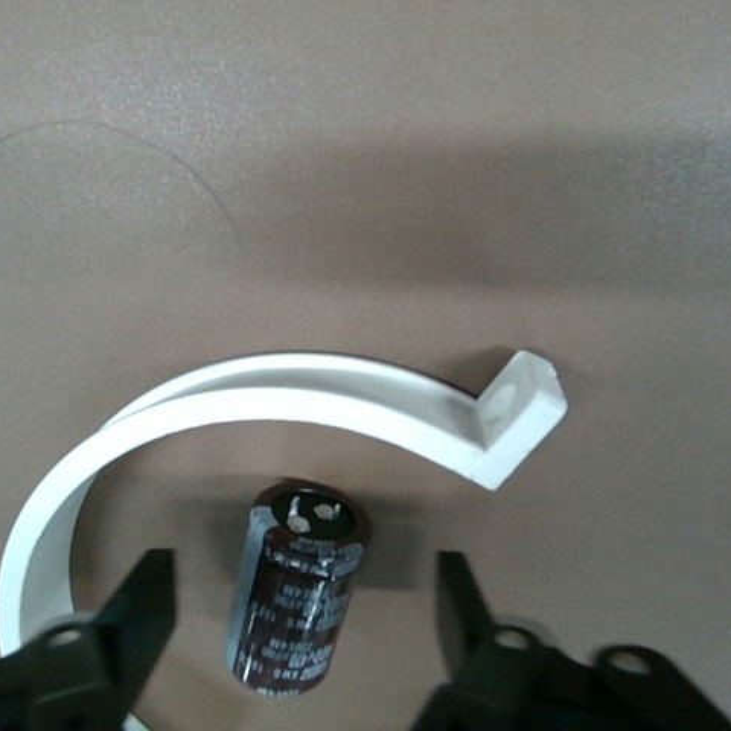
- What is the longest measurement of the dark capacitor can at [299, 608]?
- The estimate for the length of the dark capacitor can at [299, 608] is 5.3cm.
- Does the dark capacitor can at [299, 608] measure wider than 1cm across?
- yes
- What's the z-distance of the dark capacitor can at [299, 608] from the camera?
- Seen from the camera, the dark capacitor can at [299, 608] lies at a depth of 13.8cm.
